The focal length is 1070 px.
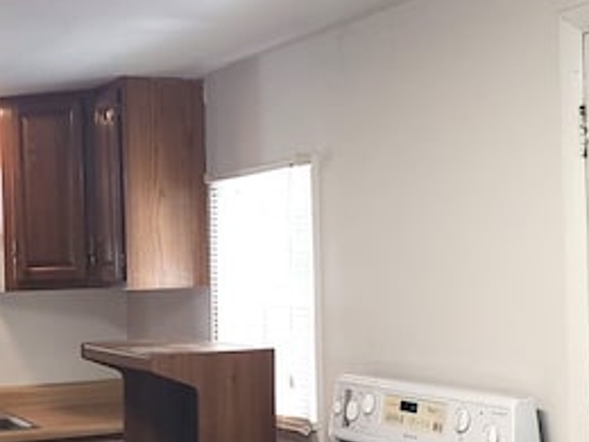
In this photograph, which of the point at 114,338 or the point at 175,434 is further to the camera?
the point at 114,338

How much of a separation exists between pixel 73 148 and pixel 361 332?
1.68 meters

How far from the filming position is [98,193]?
413 cm

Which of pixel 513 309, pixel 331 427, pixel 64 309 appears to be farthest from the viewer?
pixel 64 309

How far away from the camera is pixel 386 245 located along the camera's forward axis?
9.83 ft

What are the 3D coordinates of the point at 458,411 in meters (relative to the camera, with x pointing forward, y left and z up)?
(2.53, -0.39, -0.45)

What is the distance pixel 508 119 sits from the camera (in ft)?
8.37

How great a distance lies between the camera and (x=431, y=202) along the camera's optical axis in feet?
9.23

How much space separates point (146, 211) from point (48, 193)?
552mm

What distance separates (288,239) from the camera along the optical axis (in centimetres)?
352

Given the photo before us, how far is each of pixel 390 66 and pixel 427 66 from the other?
0.55ft

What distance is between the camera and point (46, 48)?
3427 mm

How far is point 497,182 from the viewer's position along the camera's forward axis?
8.46 ft

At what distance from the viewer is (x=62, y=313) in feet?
15.9

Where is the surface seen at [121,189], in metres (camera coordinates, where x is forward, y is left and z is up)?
(3.98, 0.65, 0.12)

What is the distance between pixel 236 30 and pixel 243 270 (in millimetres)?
940

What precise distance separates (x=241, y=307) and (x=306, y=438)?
0.66 meters

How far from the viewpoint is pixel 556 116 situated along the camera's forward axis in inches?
94.8

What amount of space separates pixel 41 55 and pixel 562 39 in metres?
1.84

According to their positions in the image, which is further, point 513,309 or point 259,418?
point 259,418

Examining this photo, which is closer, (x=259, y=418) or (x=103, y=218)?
(x=259, y=418)

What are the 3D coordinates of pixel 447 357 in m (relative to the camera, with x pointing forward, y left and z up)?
(2.75, -0.39, -0.35)

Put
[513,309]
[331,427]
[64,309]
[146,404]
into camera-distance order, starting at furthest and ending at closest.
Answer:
[64,309]
[146,404]
[331,427]
[513,309]
